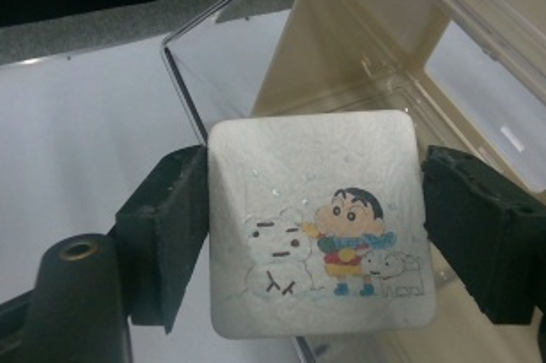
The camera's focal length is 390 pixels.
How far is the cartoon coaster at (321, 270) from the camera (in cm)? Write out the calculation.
Actual span ≈ 4.8 cm
Edge pixels: (313, 116), (324, 334)
Apparent span = √((324 − 313)² + (334 − 116)²) = 218 px
Distance from the camera = focal length × actual span / apparent span = 390 × 4.8 / 218 = 8.6 cm
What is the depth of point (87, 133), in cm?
22.0
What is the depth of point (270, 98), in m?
0.23
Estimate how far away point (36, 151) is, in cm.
21.1
